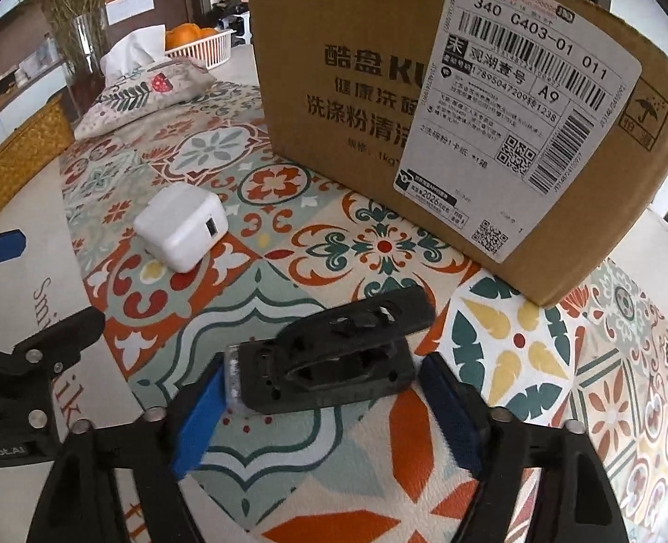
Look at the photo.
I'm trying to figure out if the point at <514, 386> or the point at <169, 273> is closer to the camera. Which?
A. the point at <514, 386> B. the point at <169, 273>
A. the point at <514, 386>
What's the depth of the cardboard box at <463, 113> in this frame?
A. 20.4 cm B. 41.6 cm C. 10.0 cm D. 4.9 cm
C. 10.0 cm
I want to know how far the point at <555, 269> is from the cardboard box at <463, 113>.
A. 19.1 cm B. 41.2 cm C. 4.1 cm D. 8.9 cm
D. 8.9 cm
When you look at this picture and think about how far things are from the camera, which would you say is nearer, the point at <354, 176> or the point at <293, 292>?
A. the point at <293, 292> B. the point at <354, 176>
A. the point at <293, 292>
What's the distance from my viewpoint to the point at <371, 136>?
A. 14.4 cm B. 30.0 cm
A. 14.4 cm
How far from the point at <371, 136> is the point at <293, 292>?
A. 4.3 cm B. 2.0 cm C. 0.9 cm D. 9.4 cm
D. 9.4 cm
